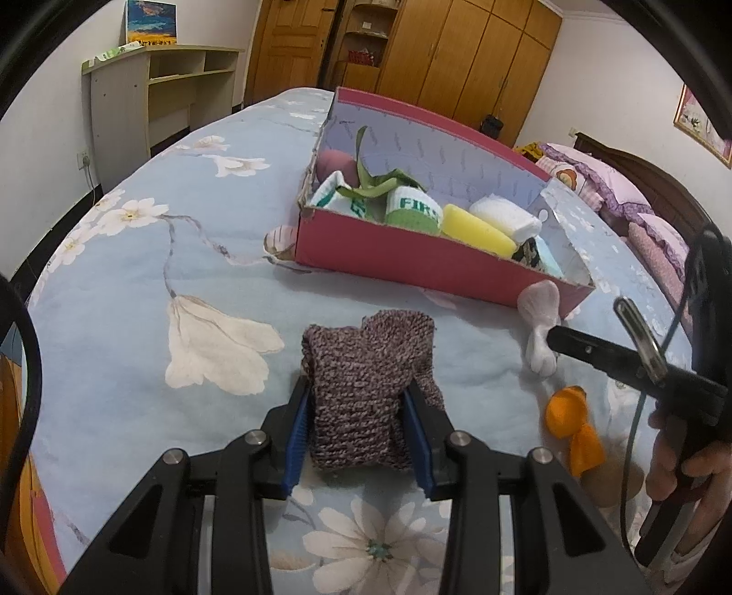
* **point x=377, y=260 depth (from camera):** 7 in
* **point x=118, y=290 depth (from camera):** 5 in
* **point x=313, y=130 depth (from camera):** 16 in
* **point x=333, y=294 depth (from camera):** 7 in
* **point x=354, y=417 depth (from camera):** 4 in
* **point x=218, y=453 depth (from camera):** 3 in
